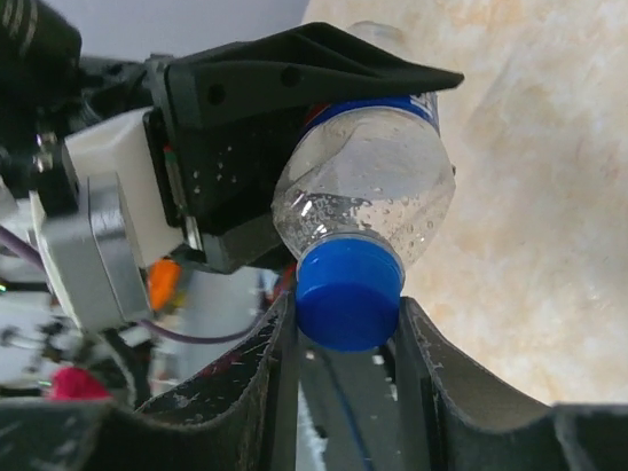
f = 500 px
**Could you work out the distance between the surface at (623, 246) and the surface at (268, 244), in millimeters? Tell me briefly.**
About 167 mm, straight-line.

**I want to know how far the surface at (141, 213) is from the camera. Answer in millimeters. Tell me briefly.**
Around 197 mm.

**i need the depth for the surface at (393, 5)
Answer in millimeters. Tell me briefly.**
Approximately 447 mm.

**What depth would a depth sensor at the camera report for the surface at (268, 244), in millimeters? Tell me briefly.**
Roughly 224 mm.

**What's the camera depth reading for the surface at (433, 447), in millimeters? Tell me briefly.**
About 64 mm.

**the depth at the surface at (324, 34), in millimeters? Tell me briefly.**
Looks like 233 mm.

